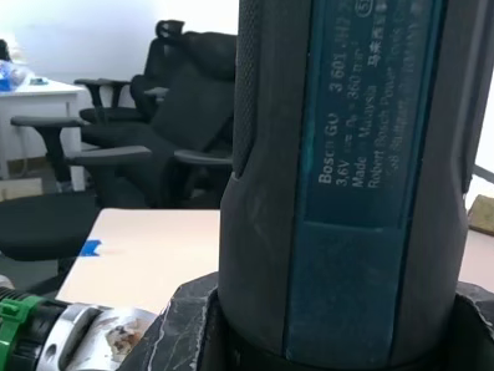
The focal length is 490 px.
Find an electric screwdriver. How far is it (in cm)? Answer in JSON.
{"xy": [370, 34], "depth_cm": 5.7}
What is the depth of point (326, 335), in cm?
6.7
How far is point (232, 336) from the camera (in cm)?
7.5
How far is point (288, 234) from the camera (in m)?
0.064
